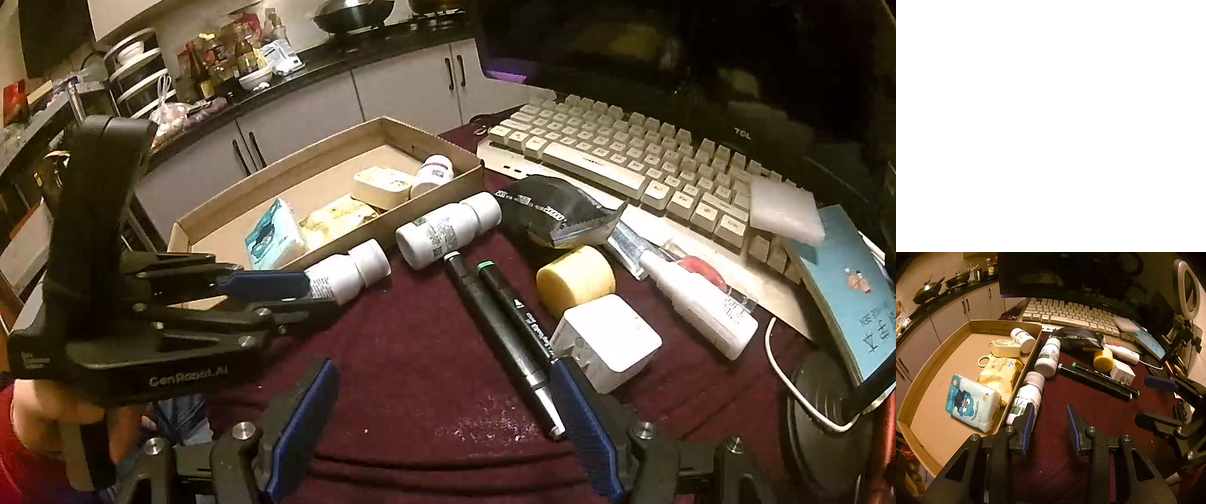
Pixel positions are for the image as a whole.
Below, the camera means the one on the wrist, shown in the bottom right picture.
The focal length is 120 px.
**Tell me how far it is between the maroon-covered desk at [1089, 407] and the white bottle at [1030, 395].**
95 mm

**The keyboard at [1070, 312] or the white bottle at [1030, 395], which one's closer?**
It's the white bottle.

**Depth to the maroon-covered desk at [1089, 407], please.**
The camera is 173 mm from the maroon-covered desk at [1089, 407].

